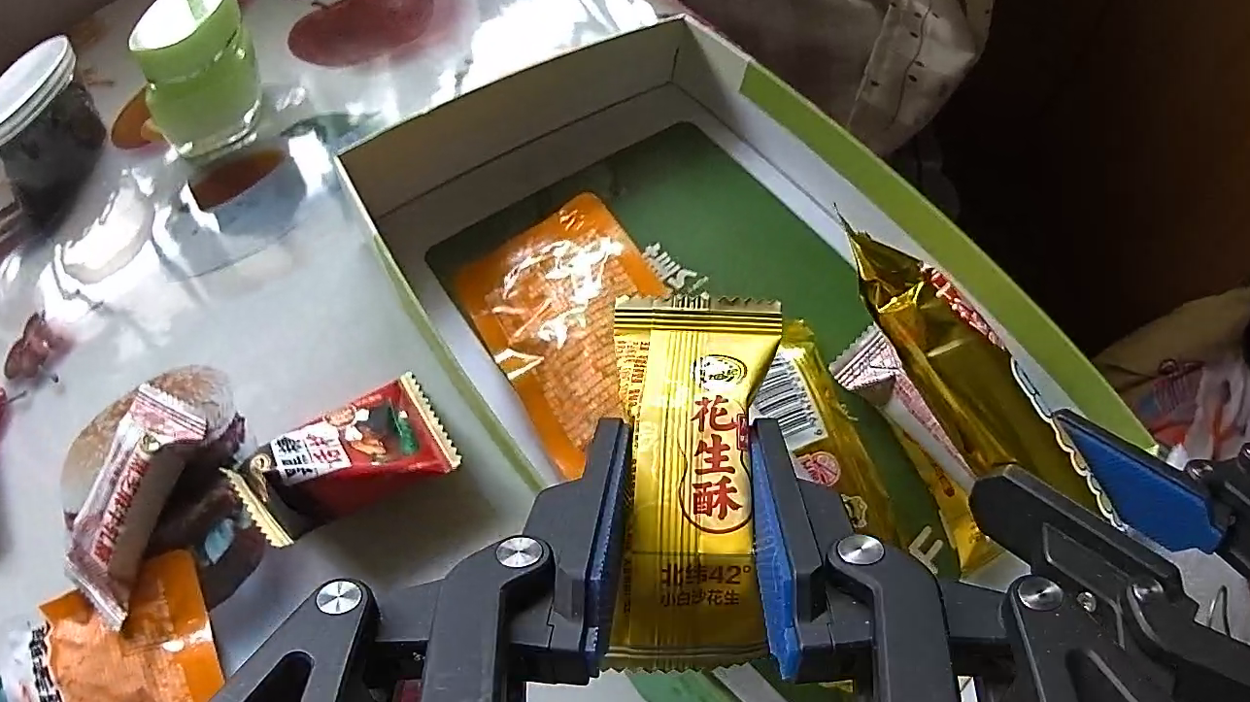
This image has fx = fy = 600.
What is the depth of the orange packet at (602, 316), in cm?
17.3
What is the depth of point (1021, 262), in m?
0.851
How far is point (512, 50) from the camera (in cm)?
25.8
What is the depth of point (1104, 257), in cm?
73.2
